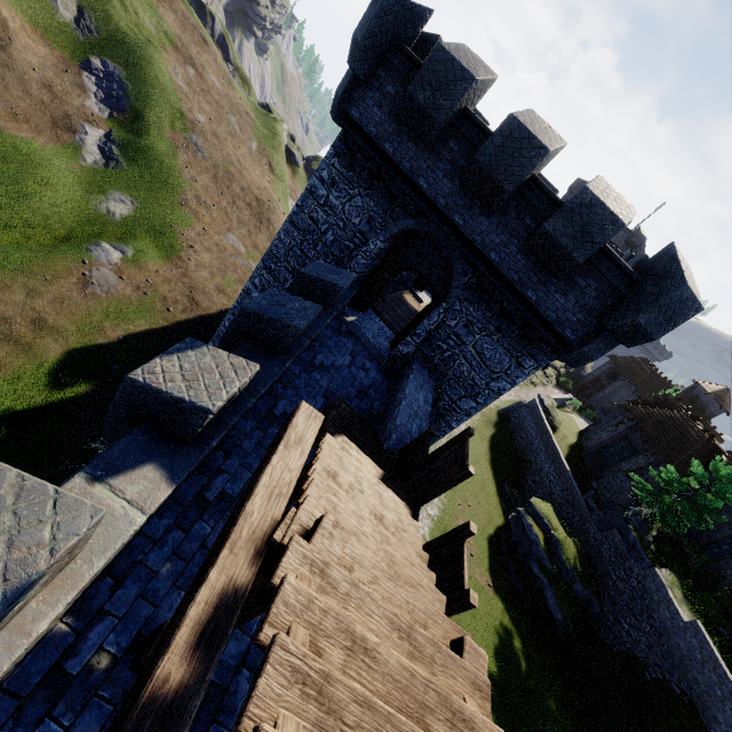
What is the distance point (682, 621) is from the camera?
21.0m

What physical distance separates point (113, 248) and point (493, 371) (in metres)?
23.2

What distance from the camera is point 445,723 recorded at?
6.66 feet

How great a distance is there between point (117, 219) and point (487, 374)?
26.0 meters

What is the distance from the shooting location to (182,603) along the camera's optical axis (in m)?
2.27

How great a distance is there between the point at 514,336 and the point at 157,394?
9675 mm

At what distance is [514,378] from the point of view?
1153 centimetres

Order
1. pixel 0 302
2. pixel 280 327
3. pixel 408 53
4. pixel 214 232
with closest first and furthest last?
pixel 280 327, pixel 408 53, pixel 0 302, pixel 214 232

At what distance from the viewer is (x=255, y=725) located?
1248 millimetres

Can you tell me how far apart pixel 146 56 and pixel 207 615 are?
43.8m

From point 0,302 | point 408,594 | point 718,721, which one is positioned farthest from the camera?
point 718,721

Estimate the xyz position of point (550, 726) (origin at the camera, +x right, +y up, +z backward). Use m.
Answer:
(9.47, -18.50, -18.77)

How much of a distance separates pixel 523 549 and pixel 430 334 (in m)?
21.6

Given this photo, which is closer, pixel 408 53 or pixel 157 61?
pixel 408 53

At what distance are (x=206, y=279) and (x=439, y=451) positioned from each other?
75.3 ft

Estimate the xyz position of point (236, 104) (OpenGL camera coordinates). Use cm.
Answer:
(-1378, 2774, -3884)

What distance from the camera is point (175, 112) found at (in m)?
31.1

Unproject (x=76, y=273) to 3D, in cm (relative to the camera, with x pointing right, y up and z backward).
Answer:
(-1562, 496, -1972)

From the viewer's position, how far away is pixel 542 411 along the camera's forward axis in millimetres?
37969

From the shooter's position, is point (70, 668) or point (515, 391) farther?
point (515, 391)

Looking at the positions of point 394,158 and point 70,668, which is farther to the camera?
point 394,158

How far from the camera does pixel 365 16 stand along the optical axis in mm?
10094

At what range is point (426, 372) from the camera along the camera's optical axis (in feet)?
40.4
